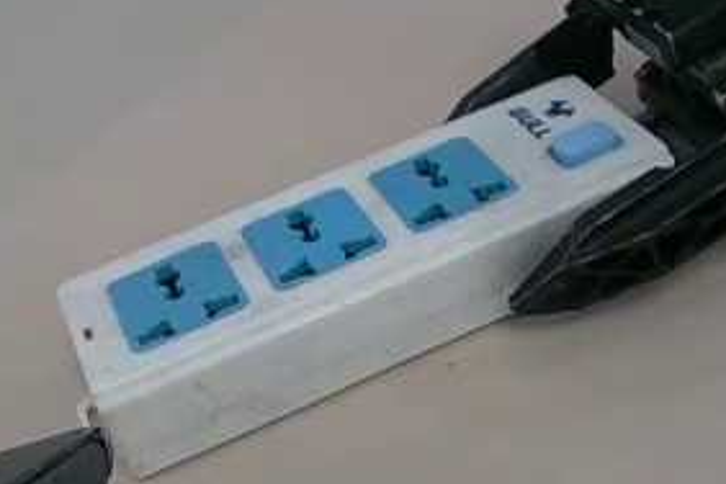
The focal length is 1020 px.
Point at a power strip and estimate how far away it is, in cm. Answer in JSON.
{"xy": [261, 310], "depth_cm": 26.8}
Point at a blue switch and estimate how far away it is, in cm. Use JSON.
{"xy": [588, 140], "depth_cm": 28.8}
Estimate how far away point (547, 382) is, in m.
0.278
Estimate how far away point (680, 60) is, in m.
0.270
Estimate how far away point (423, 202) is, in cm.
28.5
